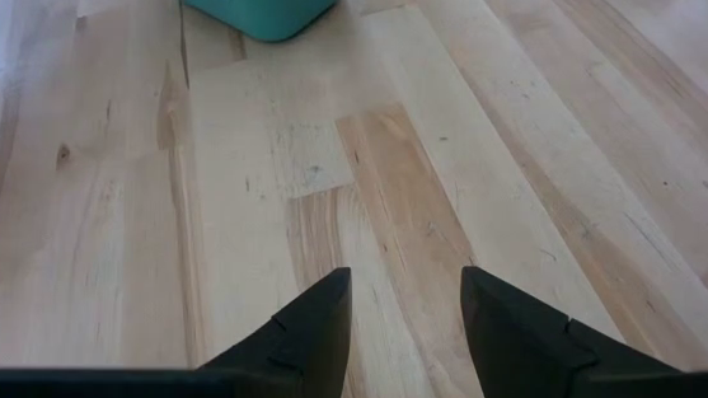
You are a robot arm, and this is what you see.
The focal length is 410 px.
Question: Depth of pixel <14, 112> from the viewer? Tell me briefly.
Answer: Pixel <14, 112> appears at a camera distance of 11.6 inches.

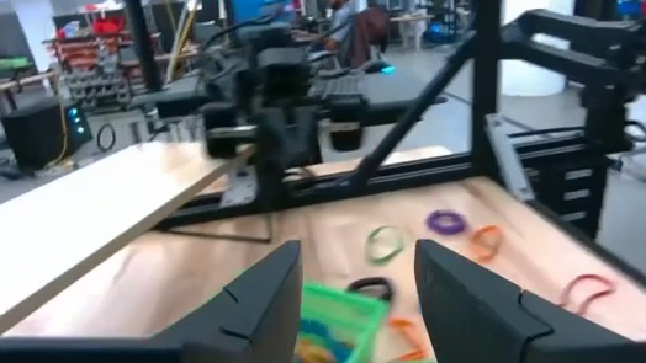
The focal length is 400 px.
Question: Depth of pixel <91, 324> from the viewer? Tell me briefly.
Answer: Pixel <91, 324> appears at a camera distance of 17.5 inches.

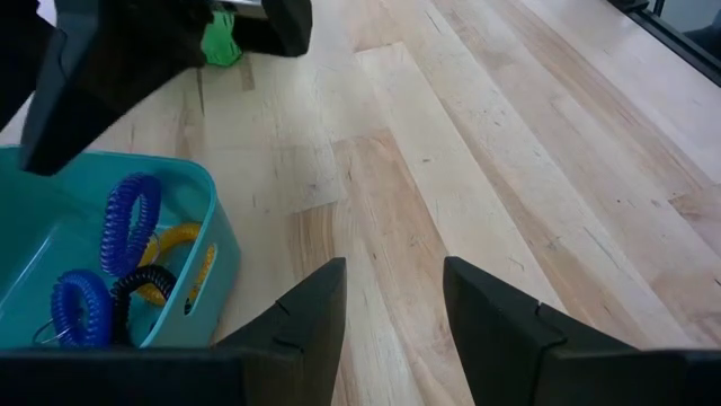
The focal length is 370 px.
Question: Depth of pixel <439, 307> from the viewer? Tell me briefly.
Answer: Pixel <439, 307> appears at a camera distance of 7.5 inches.

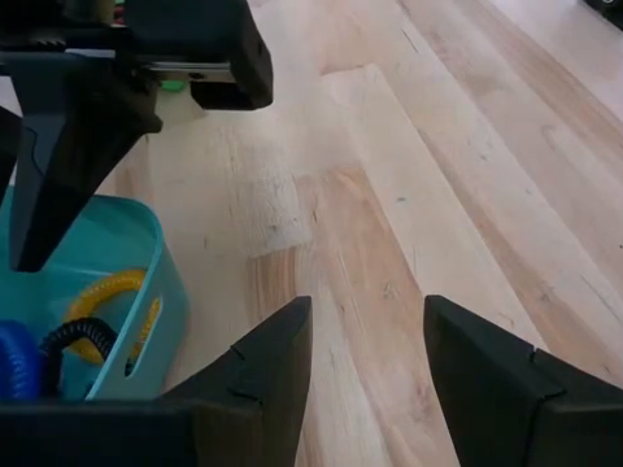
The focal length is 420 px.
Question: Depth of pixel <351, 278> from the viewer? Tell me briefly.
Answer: Pixel <351, 278> appears at a camera distance of 8.6 inches.

